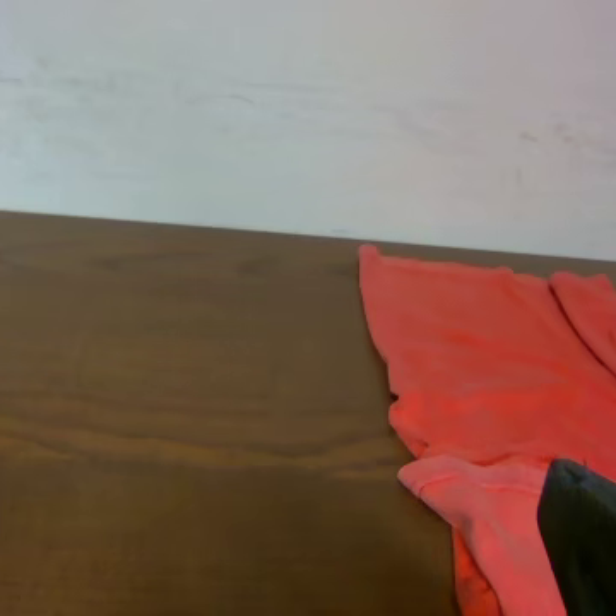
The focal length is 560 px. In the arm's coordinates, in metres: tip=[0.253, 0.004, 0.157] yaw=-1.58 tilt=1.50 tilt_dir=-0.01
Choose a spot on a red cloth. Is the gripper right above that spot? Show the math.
Red cloth: pixel (543, 373)
Going straight down, the gripper lands: below the picture
Gap right in the picture ≈ 0.218 m
Gap up in the picture ≈ 0.271 m
Picture right, in the arm's axes = (cos(yaw), sin(yaw)) = (cos(-1.58), sin(-1.58)) = (-0.009, -1.000)
Picture up, in the arm's axes = (-sin(yaw), cos(yaw)) = (1.000, -0.009)
Move = gap right × picture right + gap up × picture up = 0.218 × (-0.009, -1.000) + 0.271 × (1.000, -0.009) = (0.269, -0.220) m
Target = tip + move = (0.253, 0.004) + (0.269, -0.220) = (0.522, -0.216) m
Length of the move = √(0.269² + (-0.220)²) = 0.348 m
Lined up (within 0.02 m)? 0.348 ≥ 0.02, so no
